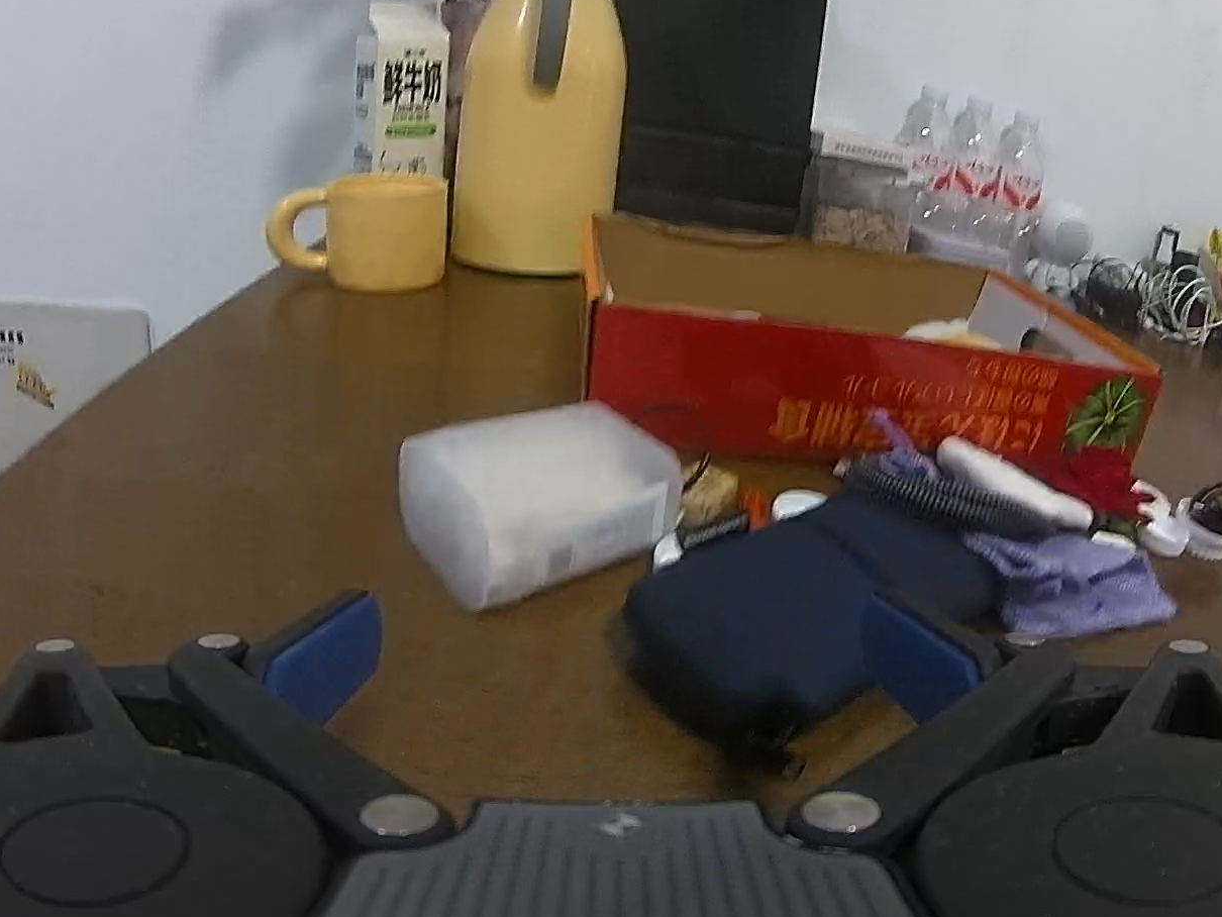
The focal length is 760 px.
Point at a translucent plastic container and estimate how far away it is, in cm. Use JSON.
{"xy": [538, 502], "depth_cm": 23.9}
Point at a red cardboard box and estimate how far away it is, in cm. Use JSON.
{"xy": [871, 390], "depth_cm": 33.9}
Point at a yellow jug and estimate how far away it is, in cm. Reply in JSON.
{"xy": [538, 107], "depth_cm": 55.6}
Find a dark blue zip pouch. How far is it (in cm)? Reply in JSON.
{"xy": [778, 614], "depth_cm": 20.8}
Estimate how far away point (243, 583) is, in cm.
23.5
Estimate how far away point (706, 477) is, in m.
0.32
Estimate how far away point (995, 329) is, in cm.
53.2
